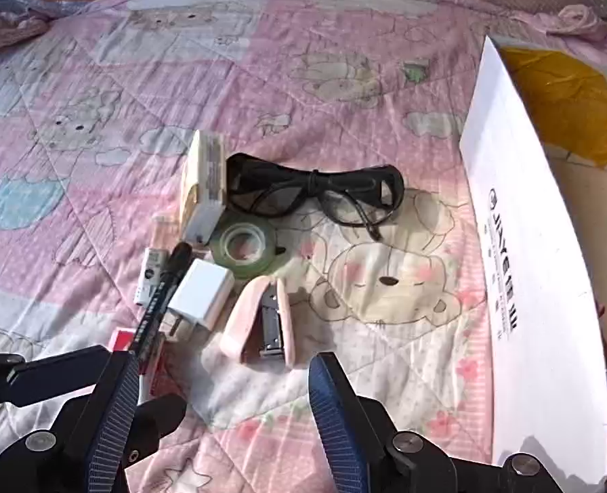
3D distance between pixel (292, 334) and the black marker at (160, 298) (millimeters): 92
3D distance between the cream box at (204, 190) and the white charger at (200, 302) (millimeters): 77
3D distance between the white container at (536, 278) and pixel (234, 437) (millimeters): 198
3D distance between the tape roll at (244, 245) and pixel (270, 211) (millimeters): 37
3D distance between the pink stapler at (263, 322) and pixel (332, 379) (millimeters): 167
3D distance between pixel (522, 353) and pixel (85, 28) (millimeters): 727
